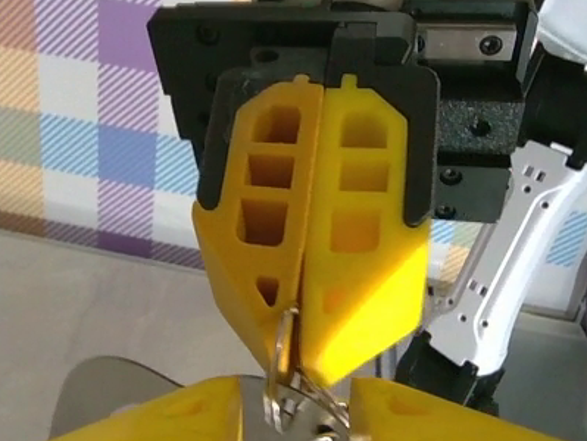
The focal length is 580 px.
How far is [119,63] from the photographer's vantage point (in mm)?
776

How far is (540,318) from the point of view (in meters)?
0.84

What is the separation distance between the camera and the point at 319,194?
120 mm

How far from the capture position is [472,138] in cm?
16.4

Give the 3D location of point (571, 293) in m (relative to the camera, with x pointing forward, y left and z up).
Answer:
(0.844, -0.404, -0.105)

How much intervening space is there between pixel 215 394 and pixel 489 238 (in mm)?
436

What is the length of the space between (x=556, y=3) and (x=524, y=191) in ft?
0.64

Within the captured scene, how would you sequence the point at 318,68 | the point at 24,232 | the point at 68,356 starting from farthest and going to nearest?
the point at 24,232
the point at 68,356
the point at 318,68

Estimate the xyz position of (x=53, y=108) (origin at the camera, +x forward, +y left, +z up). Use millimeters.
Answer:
(819, 345, 162)

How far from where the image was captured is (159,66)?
157 millimetres

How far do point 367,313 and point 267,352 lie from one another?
20mm

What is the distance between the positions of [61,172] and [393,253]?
844 millimetres

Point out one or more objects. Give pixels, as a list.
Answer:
- ring (286, 355)

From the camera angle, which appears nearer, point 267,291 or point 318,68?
point 267,291

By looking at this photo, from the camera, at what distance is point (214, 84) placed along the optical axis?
161 millimetres

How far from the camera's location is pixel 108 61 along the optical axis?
777 millimetres

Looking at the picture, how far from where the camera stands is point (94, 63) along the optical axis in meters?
0.78

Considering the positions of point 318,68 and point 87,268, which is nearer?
point 318,68
